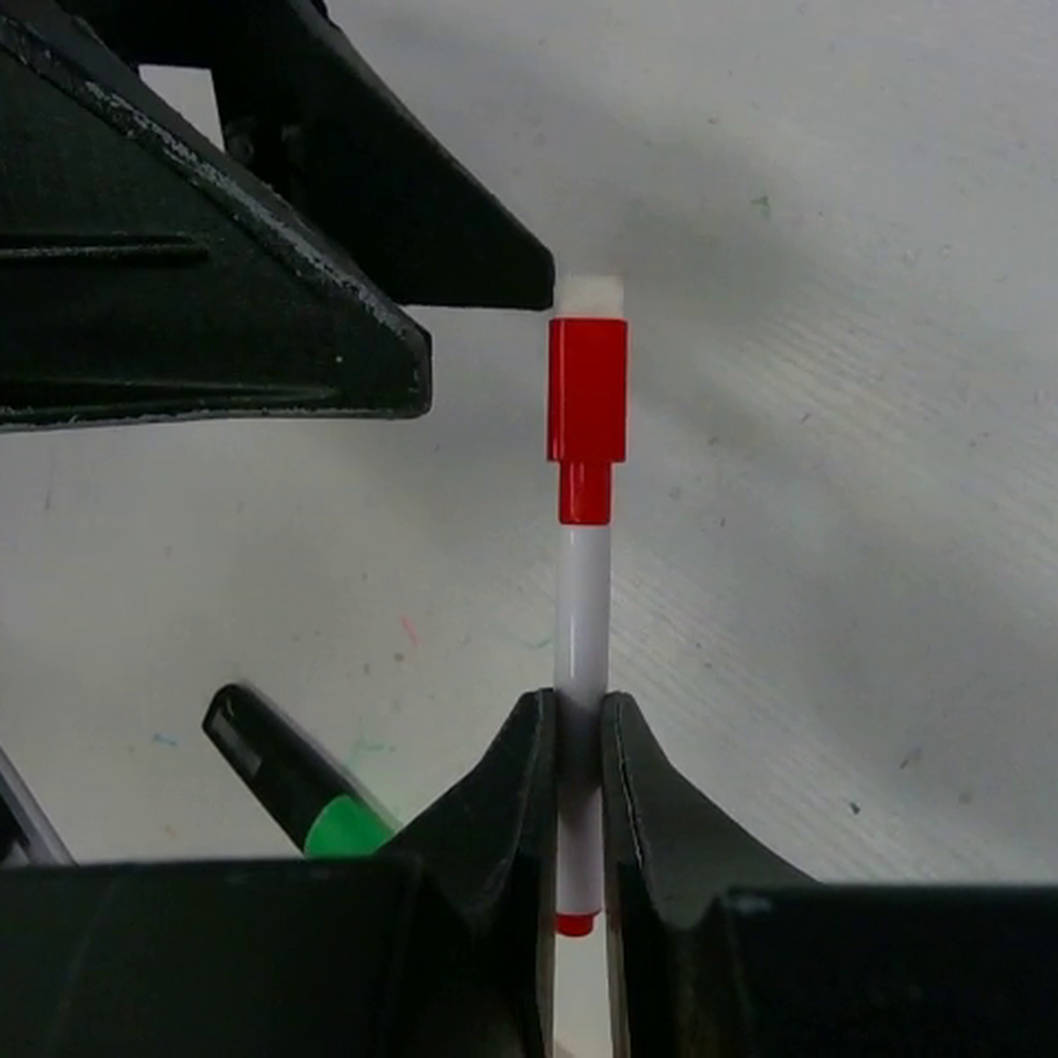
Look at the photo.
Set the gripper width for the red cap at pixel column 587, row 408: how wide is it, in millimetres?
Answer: Probably around 12 millimetres.
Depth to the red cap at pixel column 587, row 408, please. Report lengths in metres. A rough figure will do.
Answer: I'd say 0.14 metres.
